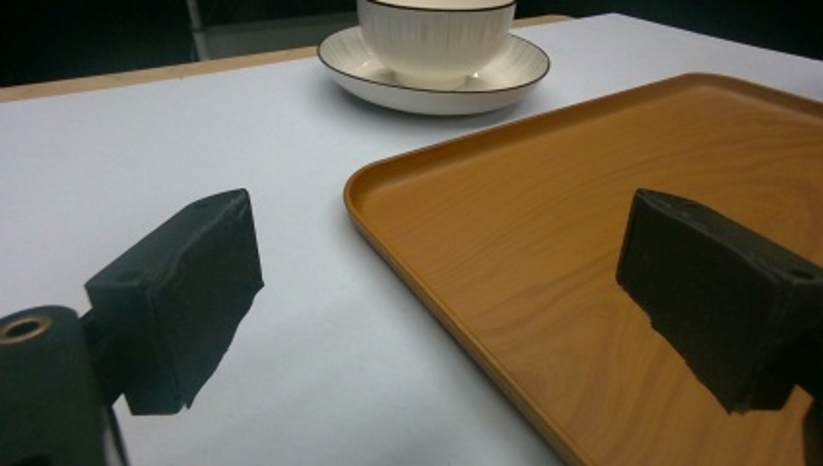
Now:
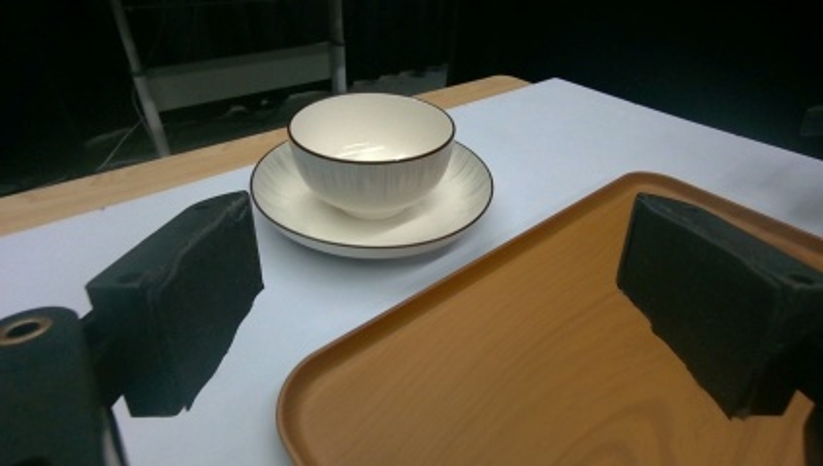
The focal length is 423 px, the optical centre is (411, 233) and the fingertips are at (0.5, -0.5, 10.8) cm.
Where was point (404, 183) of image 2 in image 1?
[466, 36]
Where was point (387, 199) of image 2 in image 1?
[449, 54]
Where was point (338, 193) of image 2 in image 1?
[402, 48]
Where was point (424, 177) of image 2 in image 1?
[485, 35]
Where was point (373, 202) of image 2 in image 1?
[436, 59]
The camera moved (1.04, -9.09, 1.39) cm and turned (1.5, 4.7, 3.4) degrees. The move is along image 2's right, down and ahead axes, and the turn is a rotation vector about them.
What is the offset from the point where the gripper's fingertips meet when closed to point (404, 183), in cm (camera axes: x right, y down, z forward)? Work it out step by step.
In image 1: (466, 36)
Lens distortion: small
Corrected for the turn = (466, 36) rotated by (-1.5, -4.7, -3.4) degrees = (419, 49)
Parallax in y = 49 - 183 = -134 px
Pixels from centre = 49 - 233 = -184 px
Depth = (focal length * move down - pixels from centre * move ahead) / parallax = (423 * (-9.09) - (-184) * 1.39) / (-134) = (-3845.07 - (-255.76)) / (-134) = -3589.31 / (-134) = 26.8 cm
Right of the camera = (x - centre x) * depth / focal length = (404 - 411) * 26.8 / 423 = -0.4 cm
Down from the camera = (y - centre y) * depth / focal length = (183 - 233) * 26.8 / 423 = -3.2 cm
From the fingertips = (right, down, depth) - fingertips = (-0.4, -3.2, 26.8) - (0.5, -0.5, 10.8) = (-0.9, -2.7, 16.0) cm
Would closing now pinch that exact spot? no
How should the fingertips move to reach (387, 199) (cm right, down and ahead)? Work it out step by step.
In image 1: (449, 54)
Lens distortion: small
Corrected for the turn = (449, 54) rotated by (-1.5, -4.7, -3.4) degrees = (404, 67)
Parallax in y = 67 - 199 = -132 px
Pixels from centre = 67 - 233 = -166 px
Depth = (focal length * move down - pixels from centre * move ahead) / parallax = (423 * (-9.09) - (-166) * 1.39) / (-132) = (-3845.07 - (-230.74)) / (-132) = -3614.33 / (-132) = 27.4 cm
Right of the camera = (x - centre x) * depth / focal length = (387 - 411) * 27.4 / 423 = -1.6 cm
Down from the camera = (y - centre y) * depth / focal length = (199 - 233) * 27.4 / 423 = -2.2 cm
From the fingertips = (right, down, depth) - fingertips = (-1.6, -2.2, 27.4) - (0.5, -0.5, 10.8) = (-2.1, -1.7, 16.6) cm
Would closing now pinch that exact spot? no
